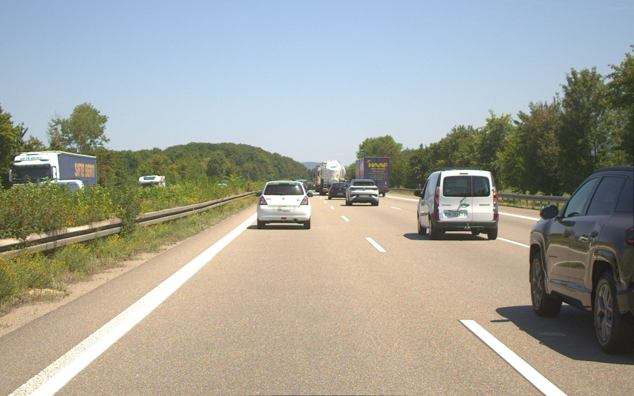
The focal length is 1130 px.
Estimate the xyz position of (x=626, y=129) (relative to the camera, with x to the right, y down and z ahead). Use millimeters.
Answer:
(16923, -3496, 61441)

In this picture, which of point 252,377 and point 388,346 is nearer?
point 252,377

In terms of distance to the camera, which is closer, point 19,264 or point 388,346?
point 388,346

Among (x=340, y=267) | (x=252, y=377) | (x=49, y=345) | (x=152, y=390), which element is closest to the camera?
(x=152, y=390)

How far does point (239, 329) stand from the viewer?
11579 millimetres

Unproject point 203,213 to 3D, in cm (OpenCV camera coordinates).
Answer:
(-341, 59, 3464)

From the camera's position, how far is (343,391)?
26.9 ft

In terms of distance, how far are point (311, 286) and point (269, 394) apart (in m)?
8.24

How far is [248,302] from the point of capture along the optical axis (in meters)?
14.2

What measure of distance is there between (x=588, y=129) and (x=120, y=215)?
50.1 m

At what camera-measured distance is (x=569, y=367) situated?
933 centimetres

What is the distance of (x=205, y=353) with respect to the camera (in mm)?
10143

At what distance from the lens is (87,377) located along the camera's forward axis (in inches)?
345

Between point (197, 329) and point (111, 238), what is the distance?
1037 centimetres

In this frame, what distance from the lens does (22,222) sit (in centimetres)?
1576

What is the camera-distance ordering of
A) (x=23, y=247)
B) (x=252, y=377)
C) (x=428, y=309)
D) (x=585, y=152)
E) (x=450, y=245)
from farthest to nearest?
1. (x=585, y=152)
2. (x=450, y=245)
3. (x=23, y=247)
4. (x=428, y=309)
5. (x=252, y=377)

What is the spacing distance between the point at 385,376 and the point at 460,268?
1125 centimetres

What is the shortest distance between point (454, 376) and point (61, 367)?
3153 mm

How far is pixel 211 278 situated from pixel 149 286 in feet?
5.74

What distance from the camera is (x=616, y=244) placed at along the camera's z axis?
10177 mm

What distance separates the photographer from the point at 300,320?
12.4 metres

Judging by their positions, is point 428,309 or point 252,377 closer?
point 252,377

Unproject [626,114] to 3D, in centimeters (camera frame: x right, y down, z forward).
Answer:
(1840, -466, 6686)
